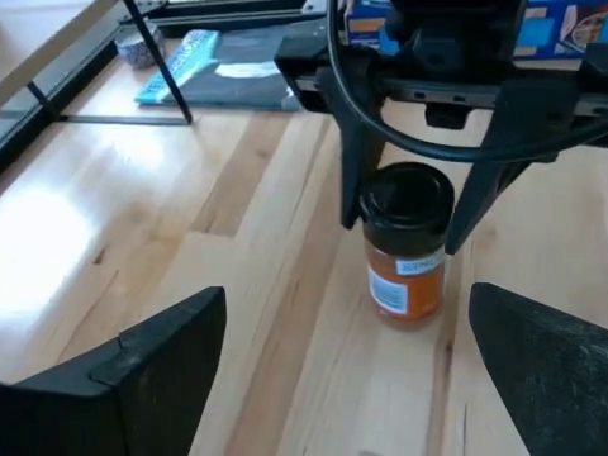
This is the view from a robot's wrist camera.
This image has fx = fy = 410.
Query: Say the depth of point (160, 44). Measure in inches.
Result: 22.3 in or so.
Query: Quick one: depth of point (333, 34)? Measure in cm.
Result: About 19.8 cm from the camera.
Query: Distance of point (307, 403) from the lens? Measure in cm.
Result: Its depth is about 24.3 cm.
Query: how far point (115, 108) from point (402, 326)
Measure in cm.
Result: Approximately 43.6 cm.
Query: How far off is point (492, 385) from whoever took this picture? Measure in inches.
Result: 9.0 in from the camera.
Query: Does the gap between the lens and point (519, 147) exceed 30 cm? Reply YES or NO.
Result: NO
